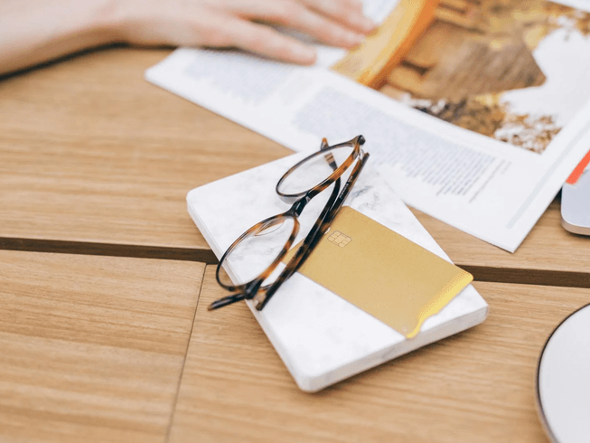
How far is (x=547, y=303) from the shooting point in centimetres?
48

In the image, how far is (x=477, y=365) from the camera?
17.7 inches

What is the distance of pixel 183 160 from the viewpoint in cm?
62

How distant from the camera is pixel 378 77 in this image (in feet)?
2.21

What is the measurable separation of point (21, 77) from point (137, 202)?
247 mm

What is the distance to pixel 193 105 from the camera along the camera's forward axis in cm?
68

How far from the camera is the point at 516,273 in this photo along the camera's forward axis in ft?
1.64

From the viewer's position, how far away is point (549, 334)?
46cm

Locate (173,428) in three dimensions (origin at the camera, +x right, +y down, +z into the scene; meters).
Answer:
(-0.08, 0.13, 0.44)

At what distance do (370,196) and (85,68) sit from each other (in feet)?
1.25

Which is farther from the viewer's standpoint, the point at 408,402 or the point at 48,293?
the point at 48,293

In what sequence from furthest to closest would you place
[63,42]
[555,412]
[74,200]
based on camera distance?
[63,42]
[74,200]
[555,412]

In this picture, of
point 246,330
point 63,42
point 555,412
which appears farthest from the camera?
point 63,42

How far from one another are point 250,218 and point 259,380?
127 millimetres

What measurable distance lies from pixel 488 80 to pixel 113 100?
38 centimetres

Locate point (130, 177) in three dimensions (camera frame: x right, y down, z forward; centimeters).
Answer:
(-15, -4, 61)

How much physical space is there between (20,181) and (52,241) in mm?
92

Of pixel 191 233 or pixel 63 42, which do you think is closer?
pixel 191 233

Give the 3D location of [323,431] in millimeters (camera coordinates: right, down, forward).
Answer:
(18, 132, 429)

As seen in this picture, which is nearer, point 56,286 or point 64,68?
point 56,286

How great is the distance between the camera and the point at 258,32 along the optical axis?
71 centimetres

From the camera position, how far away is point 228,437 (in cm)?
43

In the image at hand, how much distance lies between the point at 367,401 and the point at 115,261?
236mm
